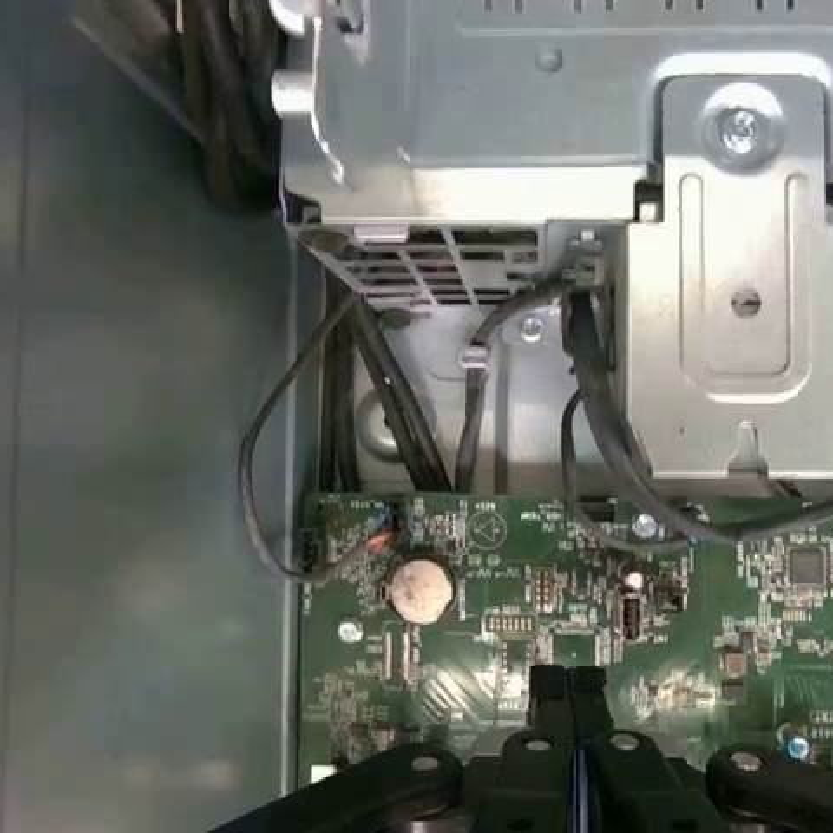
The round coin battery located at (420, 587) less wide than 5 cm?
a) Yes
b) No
a
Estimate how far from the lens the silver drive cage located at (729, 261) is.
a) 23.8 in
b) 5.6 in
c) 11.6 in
b
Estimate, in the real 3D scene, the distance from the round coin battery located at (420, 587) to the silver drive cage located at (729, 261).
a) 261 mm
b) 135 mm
b
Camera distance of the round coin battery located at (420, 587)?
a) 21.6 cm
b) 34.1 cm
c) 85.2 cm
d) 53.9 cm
a
